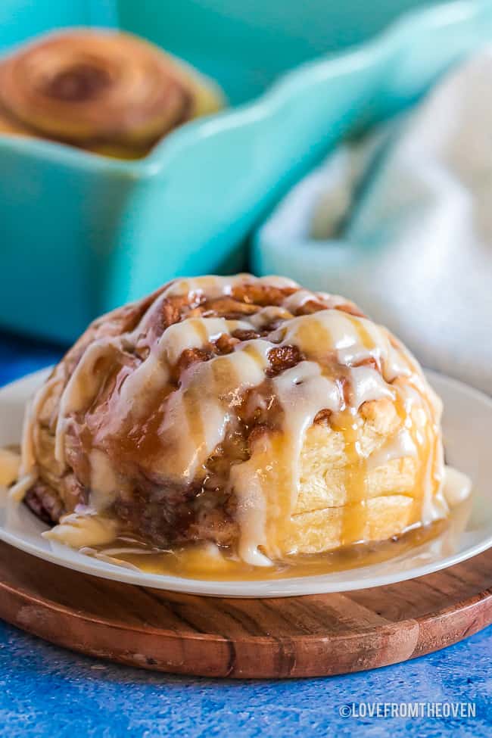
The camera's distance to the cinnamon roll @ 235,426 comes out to 35.3 cm.
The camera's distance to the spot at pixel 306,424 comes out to 35.2 cm.
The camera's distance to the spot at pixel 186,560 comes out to 35.0 cm.
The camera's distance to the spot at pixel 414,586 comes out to 35.3 cm.
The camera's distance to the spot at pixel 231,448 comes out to 35.2 cm.
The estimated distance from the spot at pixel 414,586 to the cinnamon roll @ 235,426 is 5.6 cm.
